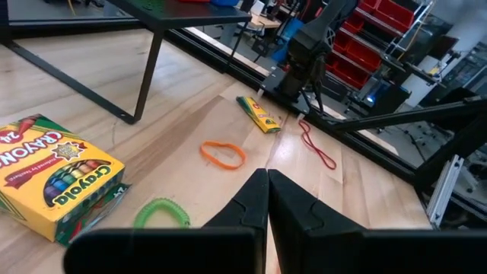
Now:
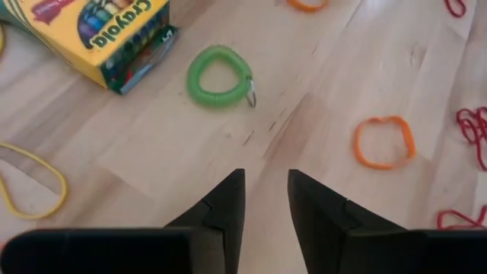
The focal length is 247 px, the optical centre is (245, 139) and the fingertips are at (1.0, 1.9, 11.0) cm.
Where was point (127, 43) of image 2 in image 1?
[85, 200]
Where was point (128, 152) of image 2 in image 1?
out of view
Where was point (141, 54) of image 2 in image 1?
[92, 208]
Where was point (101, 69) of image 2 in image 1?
[57, 224]
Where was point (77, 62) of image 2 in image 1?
[32, 219]
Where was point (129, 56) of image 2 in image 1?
[83, 210]
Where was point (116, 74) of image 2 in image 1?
[66, 228]
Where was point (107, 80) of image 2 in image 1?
[57, 233]
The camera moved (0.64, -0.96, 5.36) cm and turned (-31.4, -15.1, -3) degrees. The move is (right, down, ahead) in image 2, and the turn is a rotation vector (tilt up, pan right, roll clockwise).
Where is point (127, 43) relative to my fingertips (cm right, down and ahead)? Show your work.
In image 1: (85, 200)
Lens distortion: small
Corrected for the turn = (85, 200) rotated by (31.4, 15.1, 3) degrees = (165, 55)
Shift in x = 165 - 127 = 38 px
Pixels from centre = 165 - 245 = -80 px
Depth = (focal length × move right - pixels from centre × move ahead) / shift = (247 × 0.64 - (-80) × 5.36) / 38 = (158.08 - (-428.8)) / 38 = 586.88 / 38 = 15.4 cm
Right of the camera = (x - centre x) × depth / focal length = (127 - 245) × 15.4 / 247 = -7.4 cm
Down from the camera = (y - centre y) × depth / focal length = (43 - 139) × 15.4 / 247 = -6.0 cm
Offset = (right, down, depth) - fingertips = (-7.4, -6.0, 15.4) - (1.0, 1.9, 11.0) = (-8.4, -7.9, 4.4) cm
Would closing now pinch that exact spot? no
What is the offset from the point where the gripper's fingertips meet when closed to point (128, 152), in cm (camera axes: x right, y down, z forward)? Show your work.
In image 1: out of view, so can't triangulate
Estimated depth ≈ 15.9 cm
Right of the camera = (x - centre x) × depth / focal length = (128 - 245) × 15.9 / 247 = -7.5 cm
Down from the camera = (y - centre y) × depth / focal length = (152 - 139) × 15.9 / 247 = 0.8 cm
Offset = (right, down, depth) - fingertips = (-7.5, 0.8, 15.9) - (1.0, 1.9, 11.0) = (-8.5, -1.1, 4.9) cm
Would closing now pinch that exact spot? no
